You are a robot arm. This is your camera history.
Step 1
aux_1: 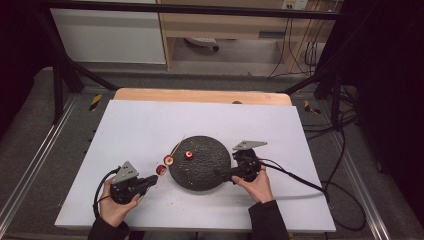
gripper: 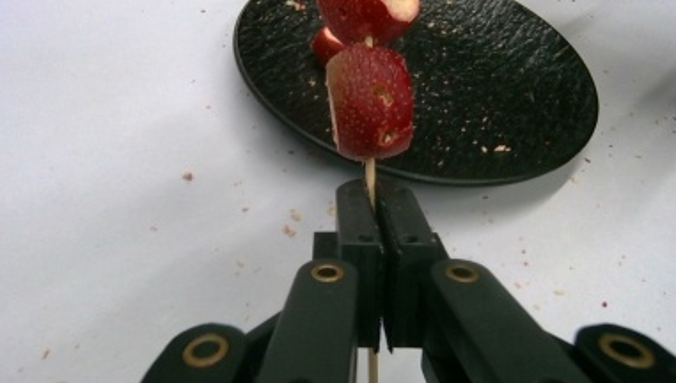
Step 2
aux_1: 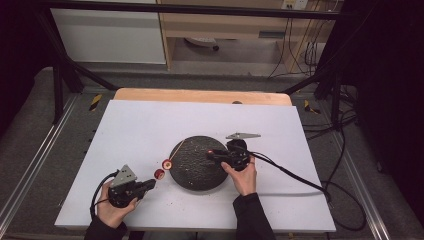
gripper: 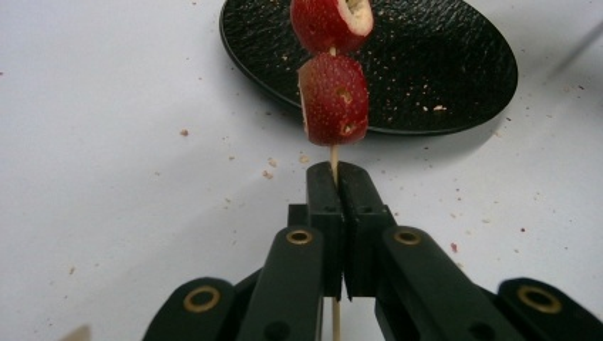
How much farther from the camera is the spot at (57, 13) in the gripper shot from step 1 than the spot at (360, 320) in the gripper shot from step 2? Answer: 11.6 centimetres.
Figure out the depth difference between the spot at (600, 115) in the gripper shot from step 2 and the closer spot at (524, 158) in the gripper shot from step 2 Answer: Approximately 3.5 centimetres.
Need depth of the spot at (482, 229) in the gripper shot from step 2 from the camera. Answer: Approximately 15.6 centimetres.
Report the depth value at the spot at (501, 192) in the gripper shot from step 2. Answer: Approximately 17.1 centimetres.
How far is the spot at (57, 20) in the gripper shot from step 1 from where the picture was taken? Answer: Approximately 23.0 centimetres.
